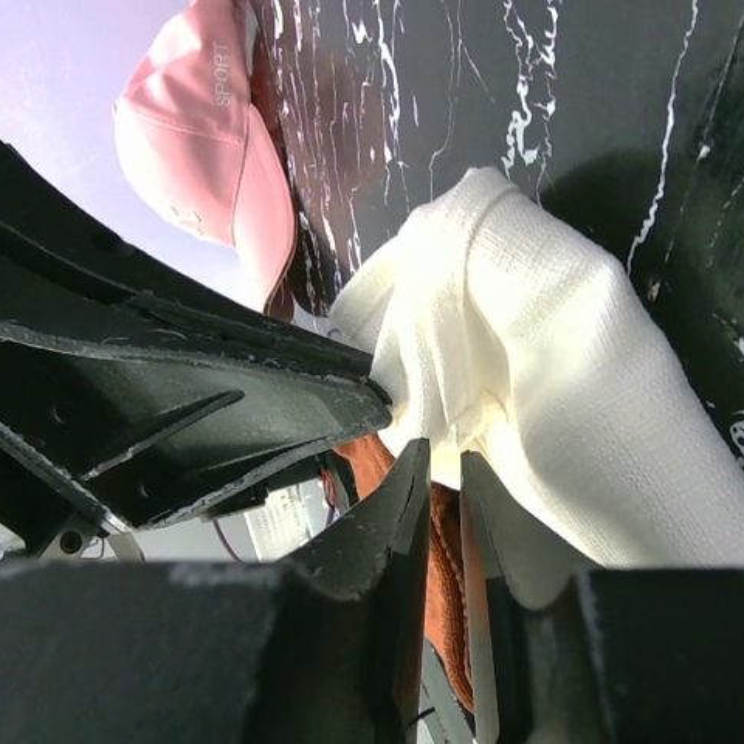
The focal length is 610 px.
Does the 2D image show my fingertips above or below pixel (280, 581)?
above
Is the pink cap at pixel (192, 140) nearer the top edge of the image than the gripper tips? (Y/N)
Y
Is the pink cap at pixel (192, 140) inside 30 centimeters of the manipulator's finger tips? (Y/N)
N
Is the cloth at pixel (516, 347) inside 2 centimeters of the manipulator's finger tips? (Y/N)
N
